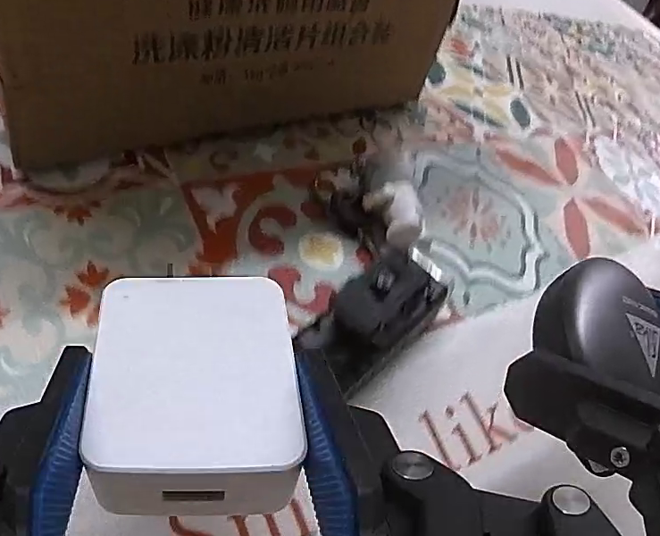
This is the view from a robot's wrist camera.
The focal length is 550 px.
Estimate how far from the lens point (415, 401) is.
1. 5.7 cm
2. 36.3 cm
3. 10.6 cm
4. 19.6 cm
4.
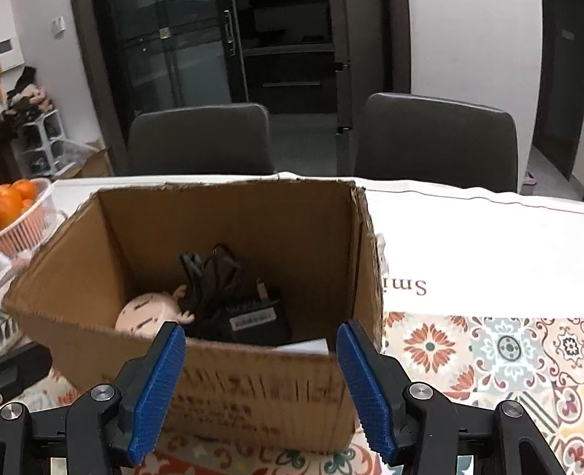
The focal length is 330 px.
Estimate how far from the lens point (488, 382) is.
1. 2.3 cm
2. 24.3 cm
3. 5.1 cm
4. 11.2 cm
2.
